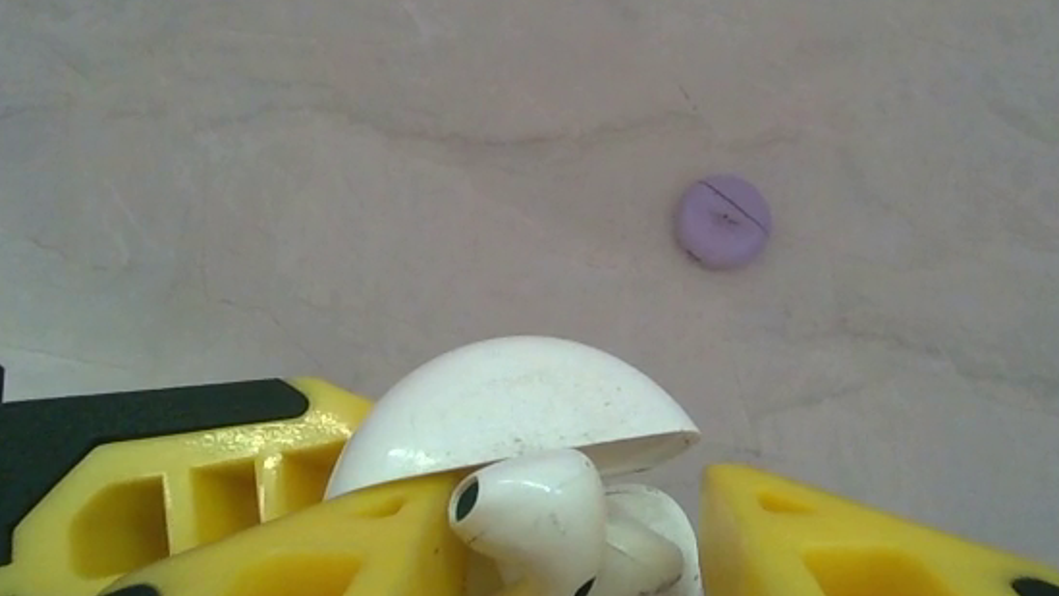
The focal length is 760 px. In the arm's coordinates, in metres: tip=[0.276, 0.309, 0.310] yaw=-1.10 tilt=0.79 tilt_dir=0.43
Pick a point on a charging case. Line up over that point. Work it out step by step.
Charging case: at (517, 407)
Going straight down, the gripper lands at: (577, 506)
Gap right in the image ≈ -0.008 m
Gap up in the image ≈ 0.012 m
Image right, in the arm's axes = (cos(yaw), sin(yaw)) = (cos(-1.10), sin(-1.10)) = (0.454, -0.891)
Image up, in the arm's axes = (-sin(yaw), cos(yaw)) = (0.891, 0.454)
Move = gap right × image right + gap up × image up = -0.008 × (0.454, -0.891) + 0.012 × (0.891, 0.454) = (0.007, 0.013) m
New position = tip + move = (0.276, 0.309) + (0.007, 0.013) = (0.283, 0.322) m
Length of the move = √(0.007² + 0.013²) = 0.015 m
Lined up to begin with (within 0.02 m)? 0.015 < 0.02, so yes
